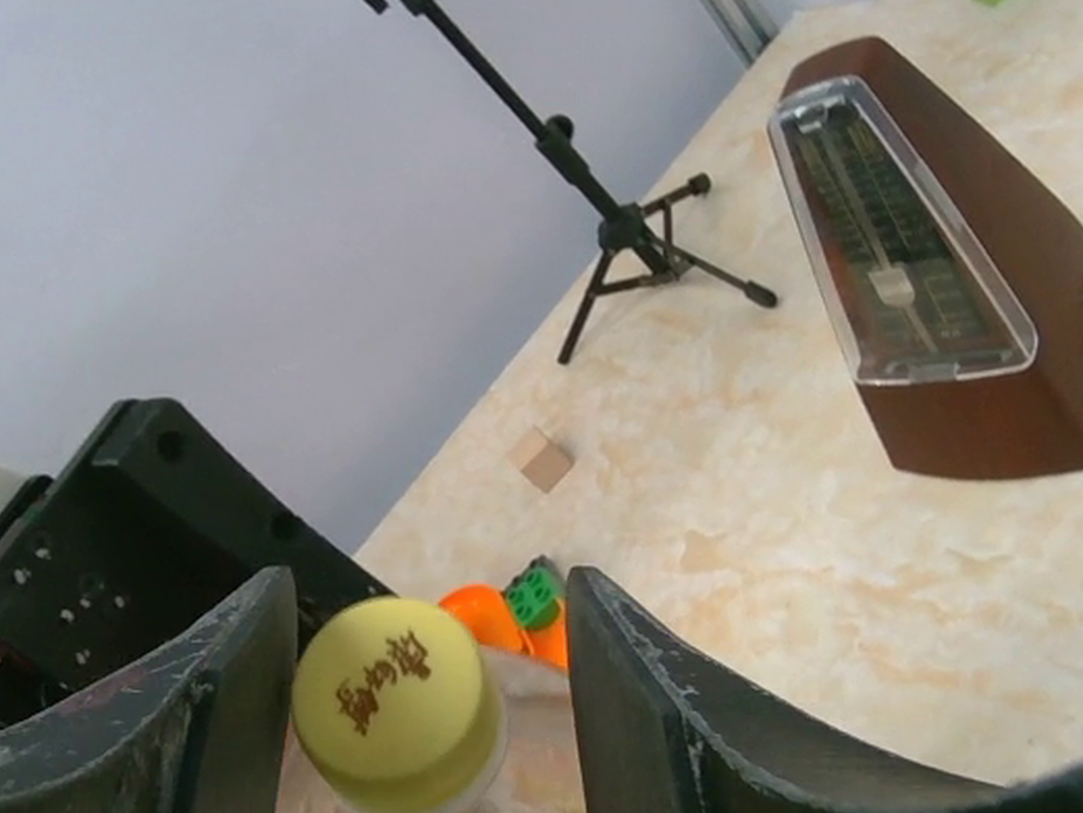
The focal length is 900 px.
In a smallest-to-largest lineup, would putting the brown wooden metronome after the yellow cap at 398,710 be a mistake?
no
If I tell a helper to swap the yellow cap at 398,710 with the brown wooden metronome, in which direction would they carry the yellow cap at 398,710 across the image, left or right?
right
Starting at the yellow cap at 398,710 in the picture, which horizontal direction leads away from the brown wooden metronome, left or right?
left
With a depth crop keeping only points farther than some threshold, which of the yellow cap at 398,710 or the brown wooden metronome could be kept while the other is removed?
the brown wooden metronome
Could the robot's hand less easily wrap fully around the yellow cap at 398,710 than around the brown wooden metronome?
no
